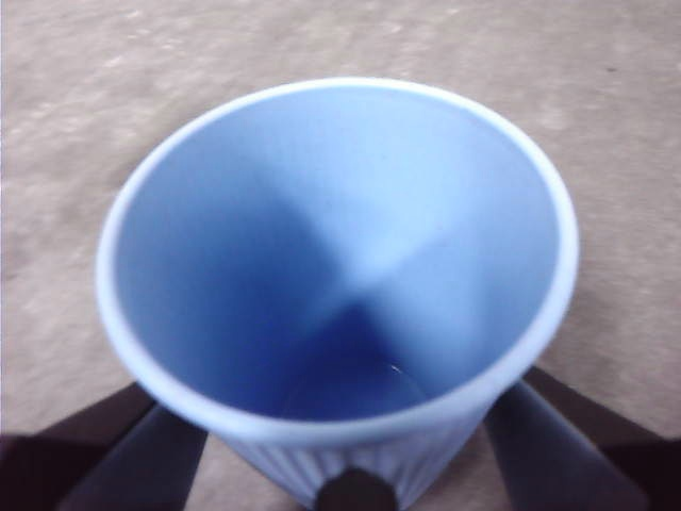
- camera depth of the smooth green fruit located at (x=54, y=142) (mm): no smooth green fruit in view
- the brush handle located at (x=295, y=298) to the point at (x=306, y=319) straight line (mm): not in this picture
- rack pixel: not visible
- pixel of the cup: (x=341, y=277)
